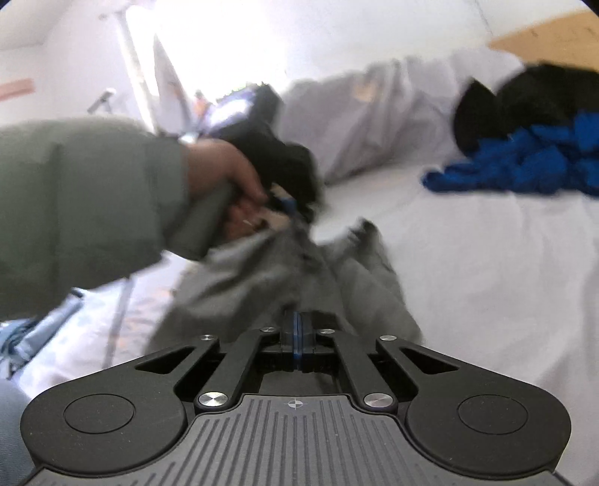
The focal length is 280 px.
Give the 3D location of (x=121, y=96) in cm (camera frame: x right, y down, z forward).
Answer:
(-115.2, -101.7, 140.4)

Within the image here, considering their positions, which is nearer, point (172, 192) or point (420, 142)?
point (172, 192)

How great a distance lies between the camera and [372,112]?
0.677 metres

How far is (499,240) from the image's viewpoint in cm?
26.7

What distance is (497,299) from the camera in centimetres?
20.0

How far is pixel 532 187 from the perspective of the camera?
31.9 cm

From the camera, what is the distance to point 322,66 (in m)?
1.149

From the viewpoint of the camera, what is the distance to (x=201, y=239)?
0.199 metres

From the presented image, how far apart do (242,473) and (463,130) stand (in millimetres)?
744

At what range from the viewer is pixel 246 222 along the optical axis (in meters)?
0.251

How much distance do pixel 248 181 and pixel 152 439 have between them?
211mm

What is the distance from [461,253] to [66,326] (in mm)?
798

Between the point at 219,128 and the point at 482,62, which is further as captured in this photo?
the point at 482,62

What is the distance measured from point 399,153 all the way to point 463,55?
0.417 meters

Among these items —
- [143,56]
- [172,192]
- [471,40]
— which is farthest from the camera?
[143,56]

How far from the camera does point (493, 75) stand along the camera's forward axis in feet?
1.694

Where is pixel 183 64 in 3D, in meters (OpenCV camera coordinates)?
(-0.621, -1.026, 1.223)
